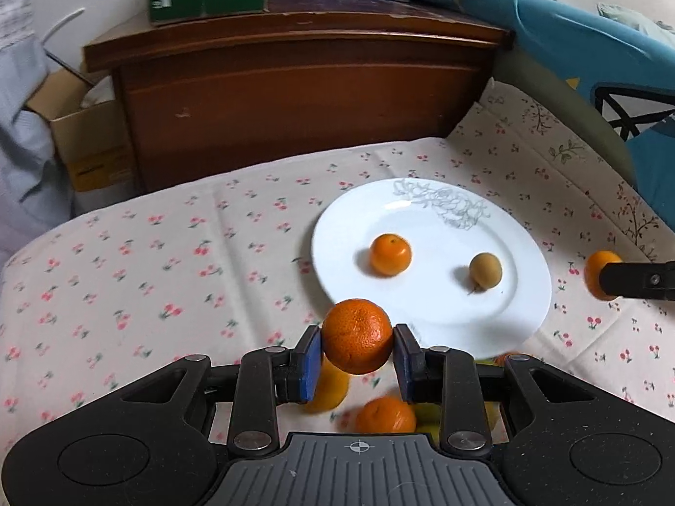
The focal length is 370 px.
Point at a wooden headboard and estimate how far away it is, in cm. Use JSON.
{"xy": [314, 73], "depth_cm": 35.6}
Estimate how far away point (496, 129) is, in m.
0.417
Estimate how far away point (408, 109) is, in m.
0.431
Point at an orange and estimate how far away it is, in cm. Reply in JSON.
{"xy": [355, 330], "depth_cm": 13.7}
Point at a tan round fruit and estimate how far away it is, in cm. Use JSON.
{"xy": [486, 266], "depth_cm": 27.4}
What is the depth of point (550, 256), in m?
0.329
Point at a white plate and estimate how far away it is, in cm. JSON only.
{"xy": [448, 224], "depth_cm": 34.0}
